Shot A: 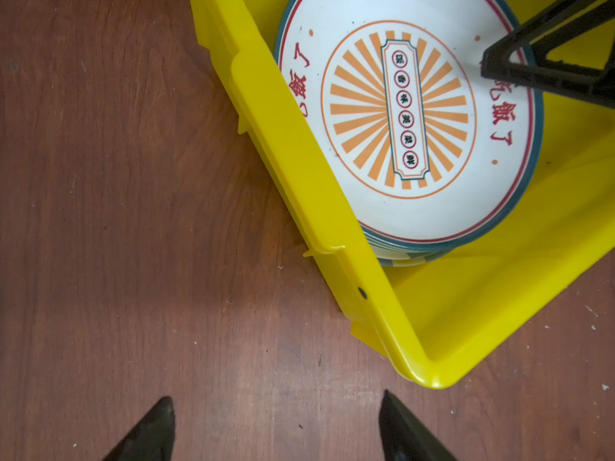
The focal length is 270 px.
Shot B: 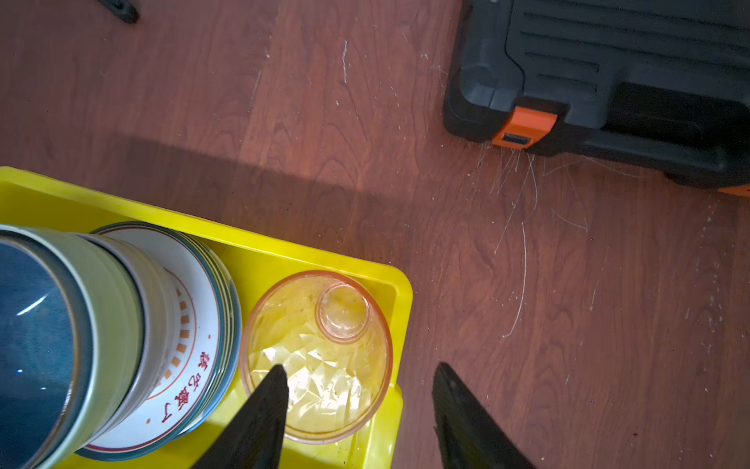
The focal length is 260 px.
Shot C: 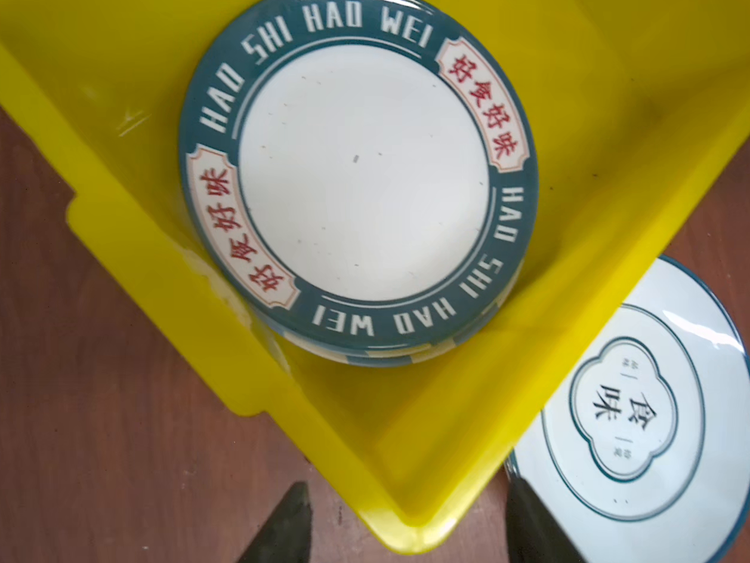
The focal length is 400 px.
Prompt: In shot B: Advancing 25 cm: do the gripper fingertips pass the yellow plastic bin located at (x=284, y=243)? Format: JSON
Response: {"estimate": true}

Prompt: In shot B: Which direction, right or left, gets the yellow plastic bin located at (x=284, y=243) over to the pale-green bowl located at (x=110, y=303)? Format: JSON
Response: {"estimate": "left"}

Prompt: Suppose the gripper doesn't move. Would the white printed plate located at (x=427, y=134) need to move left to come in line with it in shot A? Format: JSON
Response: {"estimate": true}

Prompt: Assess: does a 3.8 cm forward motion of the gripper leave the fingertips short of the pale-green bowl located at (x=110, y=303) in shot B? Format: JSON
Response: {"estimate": true}

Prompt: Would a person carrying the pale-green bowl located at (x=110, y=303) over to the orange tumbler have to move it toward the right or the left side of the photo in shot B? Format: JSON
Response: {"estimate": "right"}

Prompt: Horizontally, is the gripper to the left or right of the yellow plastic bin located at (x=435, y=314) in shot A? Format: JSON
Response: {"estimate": "left"}

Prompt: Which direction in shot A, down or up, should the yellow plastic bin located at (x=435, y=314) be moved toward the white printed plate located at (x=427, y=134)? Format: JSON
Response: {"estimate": "up"}

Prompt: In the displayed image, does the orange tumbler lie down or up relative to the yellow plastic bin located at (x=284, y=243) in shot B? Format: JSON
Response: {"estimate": "down"}

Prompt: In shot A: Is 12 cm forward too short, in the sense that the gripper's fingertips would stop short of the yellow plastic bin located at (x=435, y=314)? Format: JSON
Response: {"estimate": false}

